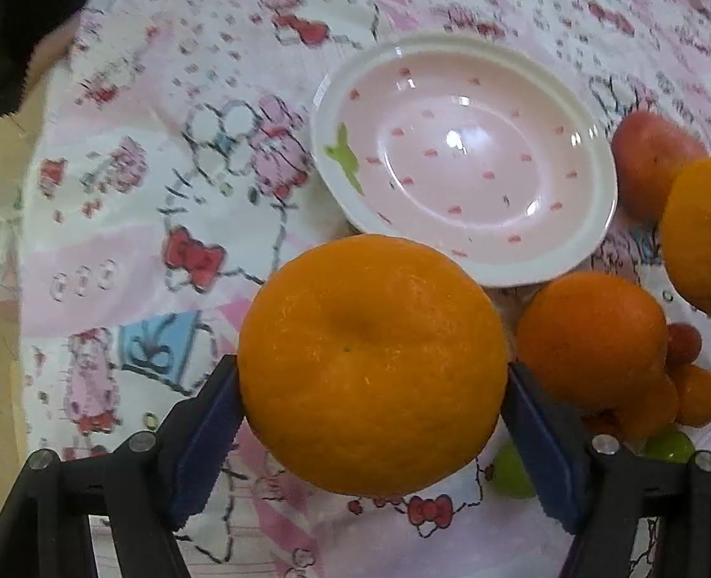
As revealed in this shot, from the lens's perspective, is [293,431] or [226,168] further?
[226,168]

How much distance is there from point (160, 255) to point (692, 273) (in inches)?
11.05

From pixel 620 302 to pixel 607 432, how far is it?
7.3 cm

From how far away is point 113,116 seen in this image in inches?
9.28

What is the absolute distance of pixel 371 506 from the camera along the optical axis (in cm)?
17.0

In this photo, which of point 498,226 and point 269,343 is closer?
point 269,343

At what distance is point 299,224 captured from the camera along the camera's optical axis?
0.215 m

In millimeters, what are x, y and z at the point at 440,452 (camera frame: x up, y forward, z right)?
(-41, 90, 21)

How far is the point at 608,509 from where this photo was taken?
0.051 metres

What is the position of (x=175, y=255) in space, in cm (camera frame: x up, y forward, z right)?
(1.8, 20.8, -10.4)

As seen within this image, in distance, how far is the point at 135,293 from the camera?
199mm

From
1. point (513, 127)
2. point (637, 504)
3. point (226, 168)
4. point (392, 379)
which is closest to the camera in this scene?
point (637, 504)

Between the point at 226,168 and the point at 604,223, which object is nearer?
the point at 604,223

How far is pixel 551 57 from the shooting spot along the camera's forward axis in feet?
0.877

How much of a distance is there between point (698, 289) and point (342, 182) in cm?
19.2

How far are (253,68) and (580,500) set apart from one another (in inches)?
11.98

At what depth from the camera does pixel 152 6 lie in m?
0.269

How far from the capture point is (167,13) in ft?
0.875

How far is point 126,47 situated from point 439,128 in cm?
28.6

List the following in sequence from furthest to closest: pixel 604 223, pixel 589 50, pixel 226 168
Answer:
pixel 589 50
pixel 226 168
pixel 604 223

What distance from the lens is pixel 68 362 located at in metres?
0.187

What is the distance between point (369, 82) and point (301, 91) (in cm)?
4.8

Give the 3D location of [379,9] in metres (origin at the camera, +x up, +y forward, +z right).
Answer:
(0.241, 0.274, 0.018)
